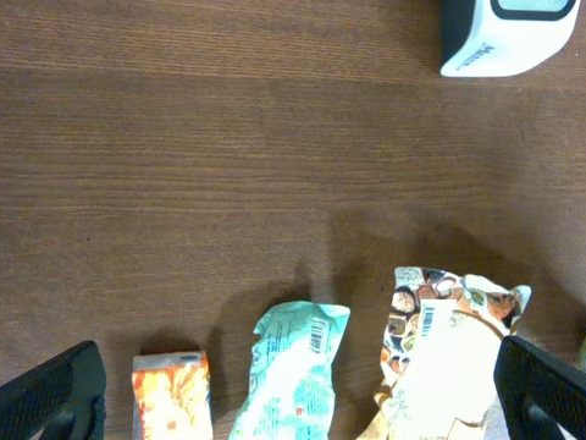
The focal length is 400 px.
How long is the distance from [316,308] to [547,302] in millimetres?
241

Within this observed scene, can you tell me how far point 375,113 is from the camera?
12.93 inches

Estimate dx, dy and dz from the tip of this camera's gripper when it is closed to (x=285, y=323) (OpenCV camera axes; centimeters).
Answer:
(-0.7, 4.1, 19.4)

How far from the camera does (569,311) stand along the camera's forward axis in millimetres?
379

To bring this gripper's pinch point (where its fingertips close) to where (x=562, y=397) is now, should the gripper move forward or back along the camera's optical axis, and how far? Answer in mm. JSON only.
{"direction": "back", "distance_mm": 24}

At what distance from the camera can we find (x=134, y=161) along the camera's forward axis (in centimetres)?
29.2

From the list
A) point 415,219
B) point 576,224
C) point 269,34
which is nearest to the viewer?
point 269,34

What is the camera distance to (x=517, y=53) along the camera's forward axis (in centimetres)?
29.8

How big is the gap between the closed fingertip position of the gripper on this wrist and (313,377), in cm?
21.3

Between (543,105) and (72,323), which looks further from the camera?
(543,105)

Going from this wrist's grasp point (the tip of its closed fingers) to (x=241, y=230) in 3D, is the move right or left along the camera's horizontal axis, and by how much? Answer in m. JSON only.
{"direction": "left", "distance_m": 0.042}

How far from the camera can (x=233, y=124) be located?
0.31 m

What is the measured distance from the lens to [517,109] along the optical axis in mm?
357

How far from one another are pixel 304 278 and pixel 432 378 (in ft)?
0.44

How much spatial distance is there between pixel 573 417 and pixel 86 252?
296 mm

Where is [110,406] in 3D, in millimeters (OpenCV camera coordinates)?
(-136, 139, 296)

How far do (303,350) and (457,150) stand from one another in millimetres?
215

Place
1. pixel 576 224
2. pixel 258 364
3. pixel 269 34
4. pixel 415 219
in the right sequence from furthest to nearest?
pixel 576 224, pixel 415 219, pixel 269 34, pixel 258 364

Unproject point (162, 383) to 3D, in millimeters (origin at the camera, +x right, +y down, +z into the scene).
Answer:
(-90, 114, 277)

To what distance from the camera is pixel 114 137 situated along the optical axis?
0.29m

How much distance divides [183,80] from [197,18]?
0.05m

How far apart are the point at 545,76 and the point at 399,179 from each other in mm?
177

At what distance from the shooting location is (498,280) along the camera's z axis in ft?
1.18

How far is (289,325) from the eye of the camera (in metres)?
0.29

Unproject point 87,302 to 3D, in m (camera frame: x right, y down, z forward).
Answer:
(-0.149, 0.060, 0.290)

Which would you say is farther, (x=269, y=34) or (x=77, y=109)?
(x=269, y=34)

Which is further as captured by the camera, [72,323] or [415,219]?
[415,219]
